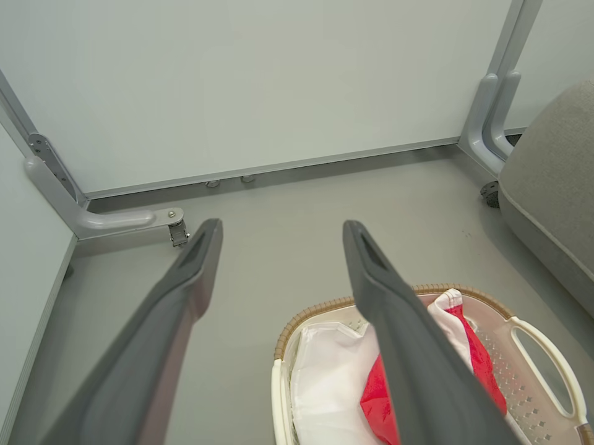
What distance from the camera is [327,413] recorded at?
382 millimetres

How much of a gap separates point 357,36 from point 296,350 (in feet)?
1.79

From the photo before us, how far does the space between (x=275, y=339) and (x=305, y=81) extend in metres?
0.48

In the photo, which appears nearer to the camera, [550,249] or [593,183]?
[593,183]

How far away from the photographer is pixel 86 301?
55.2 cm

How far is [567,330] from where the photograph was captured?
51.9 centimetres

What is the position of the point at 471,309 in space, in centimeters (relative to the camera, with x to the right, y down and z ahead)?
(22.6, 11.3, 41.0)

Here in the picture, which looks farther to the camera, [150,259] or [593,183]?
[150,259]

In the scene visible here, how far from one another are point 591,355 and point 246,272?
582mm

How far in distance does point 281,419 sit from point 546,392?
0.932 ft

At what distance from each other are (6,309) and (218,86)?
48.4cm

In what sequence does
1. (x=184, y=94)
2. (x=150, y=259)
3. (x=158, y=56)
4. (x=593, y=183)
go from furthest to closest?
1. (x=150, y=259)
2. (x=184, y=94)
3. (x=158, y=56)
4. (x=593, y=183)

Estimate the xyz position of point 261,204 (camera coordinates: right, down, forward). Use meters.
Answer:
(-0.085, -0.045, 0.732)

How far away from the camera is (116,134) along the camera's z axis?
569 mm

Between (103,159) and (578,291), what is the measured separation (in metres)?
0.89

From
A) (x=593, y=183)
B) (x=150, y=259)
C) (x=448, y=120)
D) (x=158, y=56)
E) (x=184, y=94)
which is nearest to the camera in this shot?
(x=593, y=183)

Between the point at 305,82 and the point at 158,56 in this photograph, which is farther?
the point at 305,82

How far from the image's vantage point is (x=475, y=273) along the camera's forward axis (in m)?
0.60

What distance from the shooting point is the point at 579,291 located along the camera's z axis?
1.631 feet

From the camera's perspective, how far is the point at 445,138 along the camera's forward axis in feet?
2.57

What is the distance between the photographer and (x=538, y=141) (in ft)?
1.66

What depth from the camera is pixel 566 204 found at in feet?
1.55

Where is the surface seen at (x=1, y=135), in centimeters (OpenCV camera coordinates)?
(-43.4, -12.9, 39.8)
